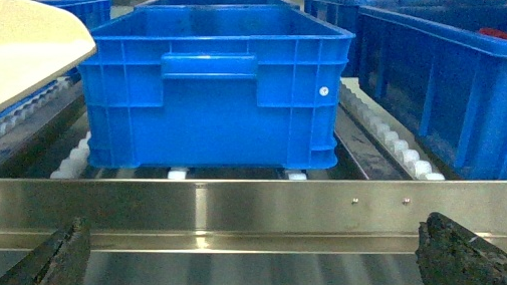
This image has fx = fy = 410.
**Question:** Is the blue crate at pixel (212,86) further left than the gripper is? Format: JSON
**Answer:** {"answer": true}

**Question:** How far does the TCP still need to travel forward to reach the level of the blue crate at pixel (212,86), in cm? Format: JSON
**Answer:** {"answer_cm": 36.4}

